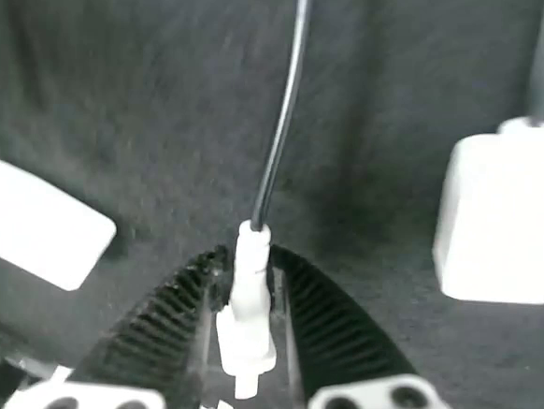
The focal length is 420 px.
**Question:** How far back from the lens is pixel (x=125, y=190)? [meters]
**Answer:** About 0.156 meters

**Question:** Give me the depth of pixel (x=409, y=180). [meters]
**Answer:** About 0.133 meters

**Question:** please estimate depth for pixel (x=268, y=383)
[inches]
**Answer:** About 9.3 inches

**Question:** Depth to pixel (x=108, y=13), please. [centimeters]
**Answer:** About 11.4 centimeters

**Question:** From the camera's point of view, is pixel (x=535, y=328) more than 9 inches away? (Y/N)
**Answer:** N

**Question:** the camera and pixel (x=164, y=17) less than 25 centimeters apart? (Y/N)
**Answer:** Y

